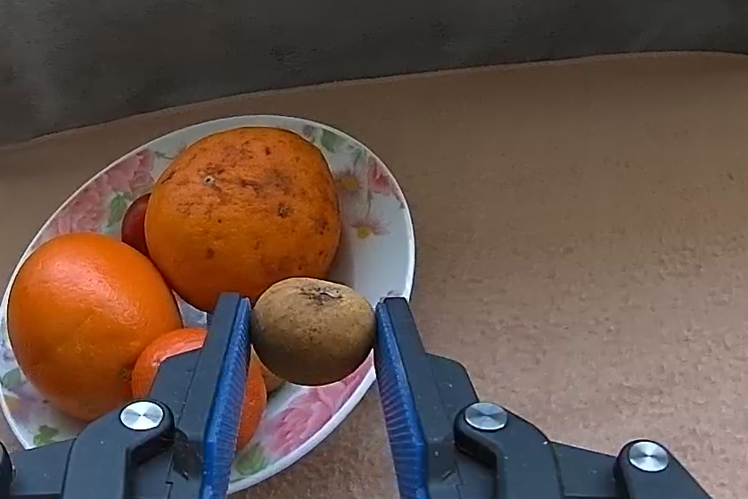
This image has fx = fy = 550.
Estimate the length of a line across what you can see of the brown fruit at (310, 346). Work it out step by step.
Physical span ≈ 2.4 cm
Endpoints: (308, 385), (316, 279)
Span in the image = sqrt((316 - 308)^2 + (385 - 279)^2) = 106 px
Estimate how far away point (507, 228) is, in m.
0.207
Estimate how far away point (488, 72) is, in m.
0.266
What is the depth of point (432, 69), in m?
0.276
